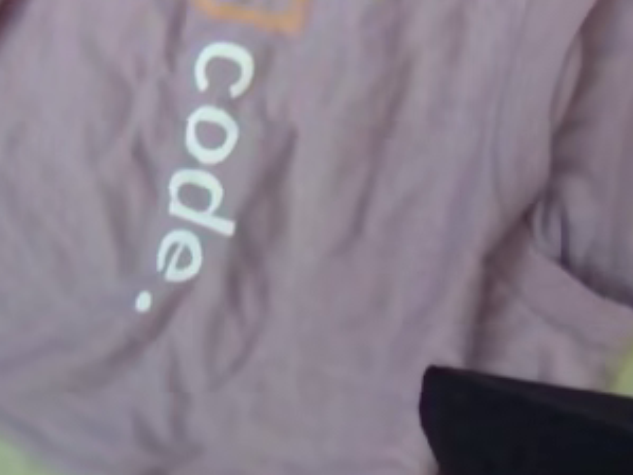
Measured point to point, the surface at <274, 264> and the surface at <66, 333> are 9.4 centimeters apart.
Measured point to point, the surface at <164, 68> and the surface at <570, 234> are 15.7 centimeters apart.
Measured point to point, the surface at <350, 249> and the surface at <89, 395> are 12.6 centimeters apart.
Looking through the camera, the surface at <570, 234> is about 24.4 centimeters away.
